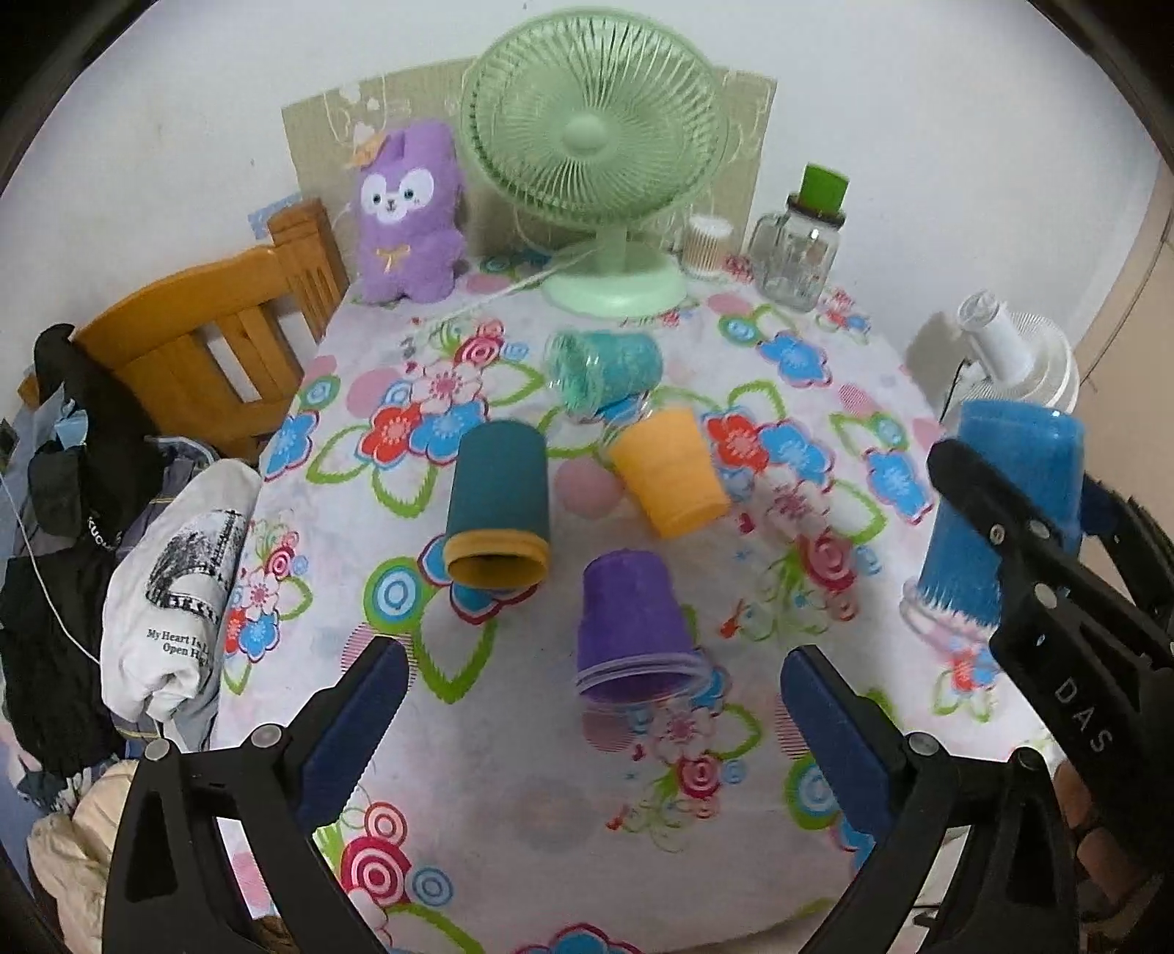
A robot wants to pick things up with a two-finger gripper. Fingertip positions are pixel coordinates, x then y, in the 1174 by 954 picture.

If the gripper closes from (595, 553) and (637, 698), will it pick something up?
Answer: Yes

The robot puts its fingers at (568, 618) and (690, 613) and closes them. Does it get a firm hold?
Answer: Yes

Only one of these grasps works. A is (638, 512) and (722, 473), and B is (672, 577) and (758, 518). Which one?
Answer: A

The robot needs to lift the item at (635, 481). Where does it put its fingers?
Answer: [[622, 493], [719, 460]]

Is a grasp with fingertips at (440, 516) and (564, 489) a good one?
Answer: Yes

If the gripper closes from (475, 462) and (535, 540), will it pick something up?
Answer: No

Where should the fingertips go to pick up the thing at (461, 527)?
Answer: [[442, 505], [564, 500]]

